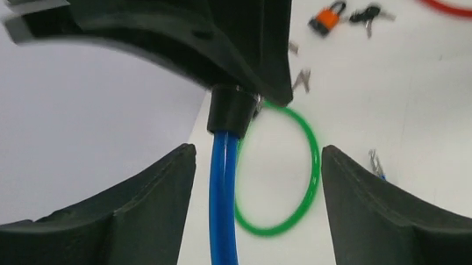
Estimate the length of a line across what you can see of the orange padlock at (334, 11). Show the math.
True size ≈ 7.5 cm
Edges: (315, 31), (345, 1)
Size in pixels = √((345 − 315)² + (31 − 1)²) = 42 px
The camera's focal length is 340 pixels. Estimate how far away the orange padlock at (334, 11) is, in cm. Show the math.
Distance = focal length × true size / size in pixels = 340 × 7.5 / 42 = 60.7 cm
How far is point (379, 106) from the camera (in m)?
0.47
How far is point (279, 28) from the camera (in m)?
0.17
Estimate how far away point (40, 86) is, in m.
0.54
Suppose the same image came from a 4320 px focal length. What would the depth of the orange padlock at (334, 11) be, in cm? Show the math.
Distance = focal length × true size / size in pixels = 4320 × 7.5 / 42 = 771.4 cm
